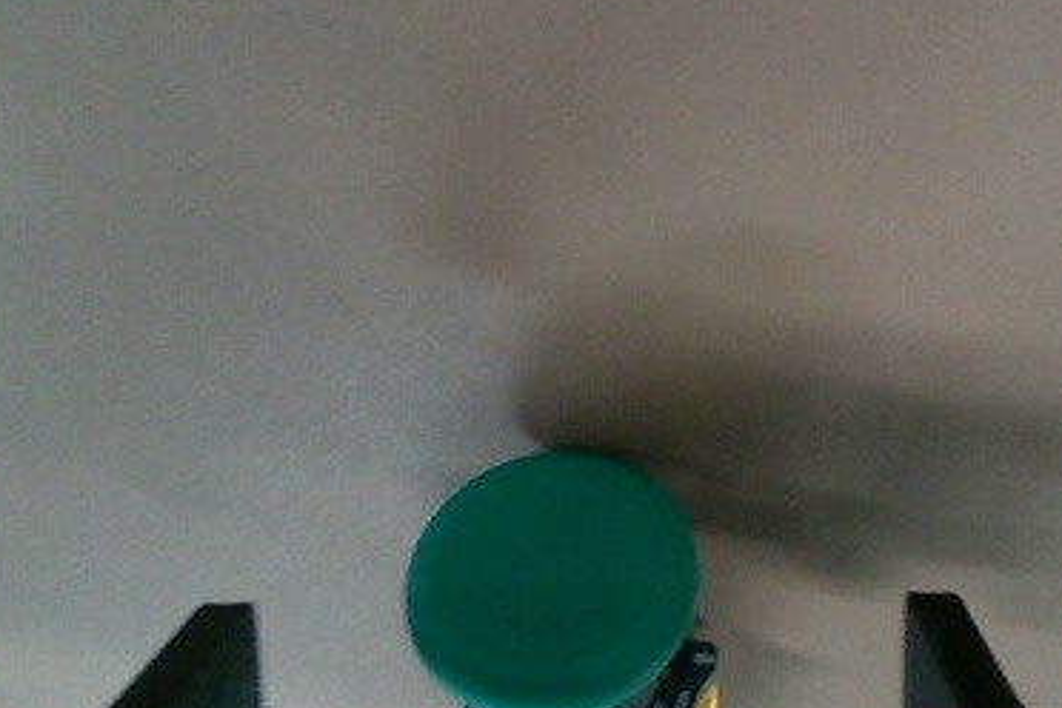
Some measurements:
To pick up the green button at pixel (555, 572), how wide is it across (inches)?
1.4 in

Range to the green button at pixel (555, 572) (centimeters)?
14.3 cm

